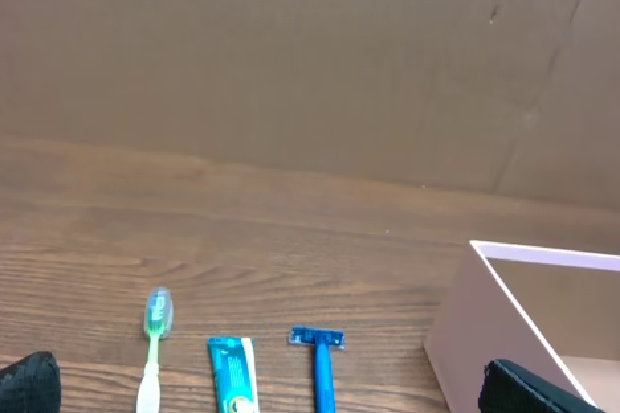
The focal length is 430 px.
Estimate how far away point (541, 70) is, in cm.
55.4
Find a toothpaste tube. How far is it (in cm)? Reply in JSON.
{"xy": [233, 355], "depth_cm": 29.9}
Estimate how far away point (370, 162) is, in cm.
61.7
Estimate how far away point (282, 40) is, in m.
0.529
